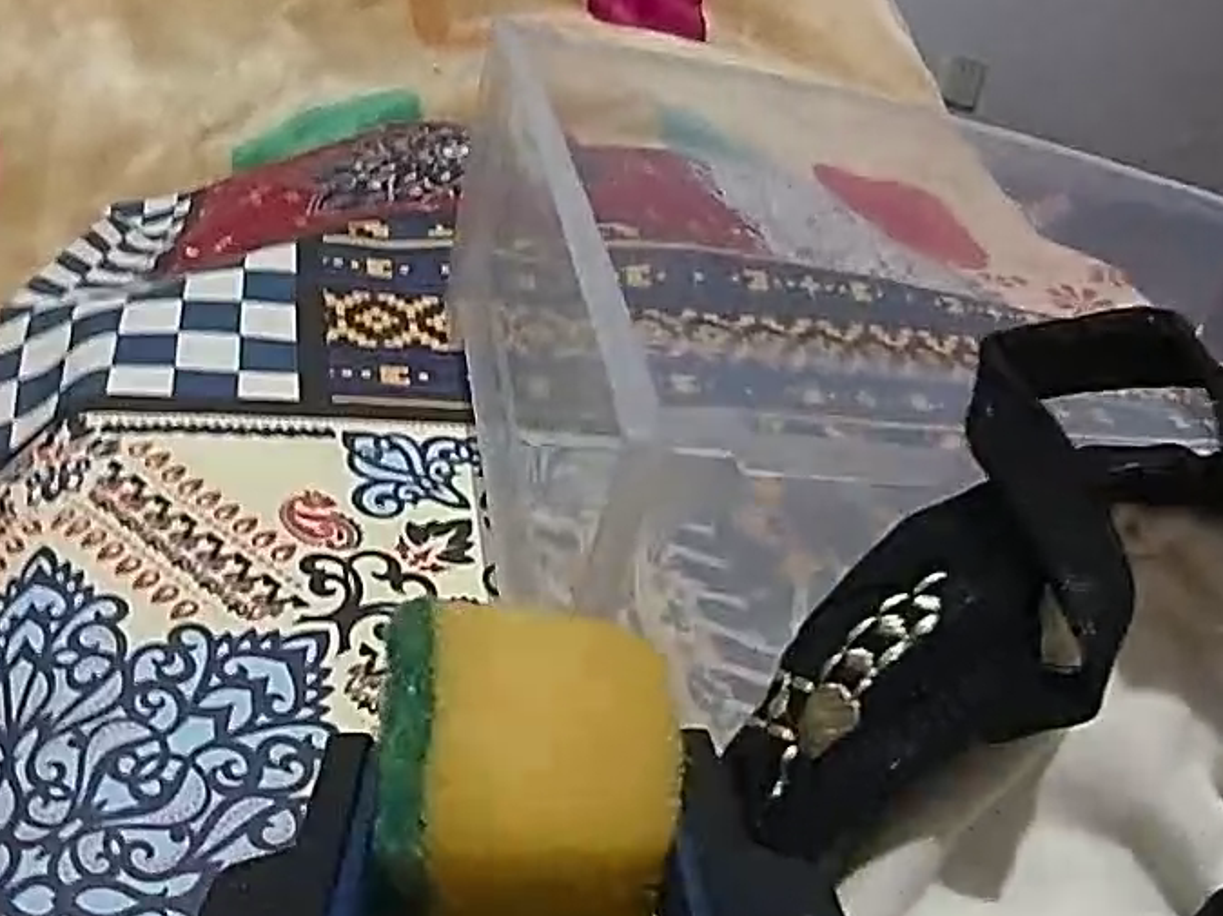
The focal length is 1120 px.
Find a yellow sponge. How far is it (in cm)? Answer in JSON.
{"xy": [527, 800], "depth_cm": 9.9}
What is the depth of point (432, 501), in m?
0.227
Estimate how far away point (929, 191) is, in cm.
28.6
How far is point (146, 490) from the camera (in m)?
0.213
